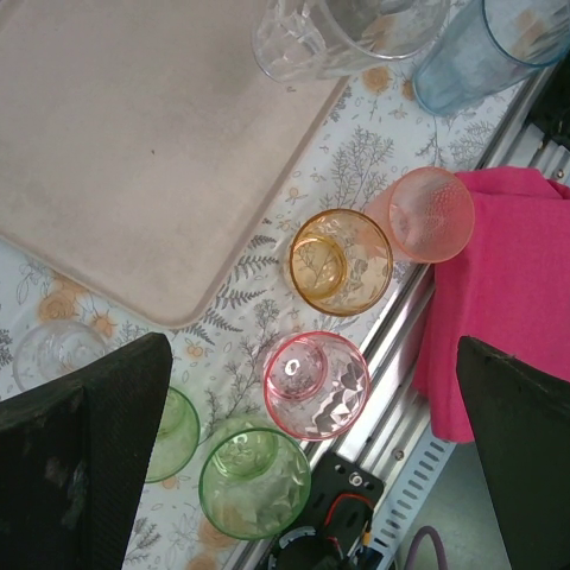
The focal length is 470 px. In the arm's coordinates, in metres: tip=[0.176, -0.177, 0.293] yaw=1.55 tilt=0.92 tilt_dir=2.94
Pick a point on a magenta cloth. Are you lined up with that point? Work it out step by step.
Magenta cloth: at (519, 291)
Where the gripper would land if lowered vertically: (242, 314)
Error right in the image ≈ 0.258 m
Error up in the image ≈ 0.021 m
Image right, in the arm's axes = (cos(yaw), sin(yaw)) = (cos(1.55), sin(1.55)) = (0.021, 1.000)
Image up, in the arm's axes = (-sin(yaw), cos(yaw)) = (-1.000, 0.021)
Move = error right * image right + error up * image up = 0.258 * (0.021, 1.000) + 0.021 * (-1.000, 0.021) = (-0.016, 0.258) m
New position = tip + move = (0.176, -0.177) + (-0.016, 0.258) = (0.160, 0.081) m
Distance to move = sqrt((-0.016)^2 + 0.258^2) = 0.258 m
Lined up (within 0.02 m)? 0.258 >= 0.02, so no
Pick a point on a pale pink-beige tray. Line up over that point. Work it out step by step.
Pale pink-beige tray: at (115, 135)
Where the gripper would land if lowered vertically: (242, 314)
Error right in the image ≈ -0.111 m
Error up in the image ≈ 0.156 m
Image right, in the arm's axes = (cos(yaw), sin(yaw)) = (cos(1.55), sin(1.55)) = (0.021, 1.000)
Image up, in the arm's axes = (-sin(yaw), cos(yaw)) = (-1.000, 0.021)
Move = error right * image right + error up * image up = -0.111 * (0.021, 1.000) + 0.156 * (-1.000, 0.021) = (-0.158, -0.108) m
New position = tip + move = (0.176, -0.177) + (-0.158, -0.108) = (0.018, -0.285) m
Distance to move = sqrt((-0.158)^2 + (-0.108)^2) = 0.191 m
Lined up already (within 0.02 m)? 0.191 >= 0.02, so no
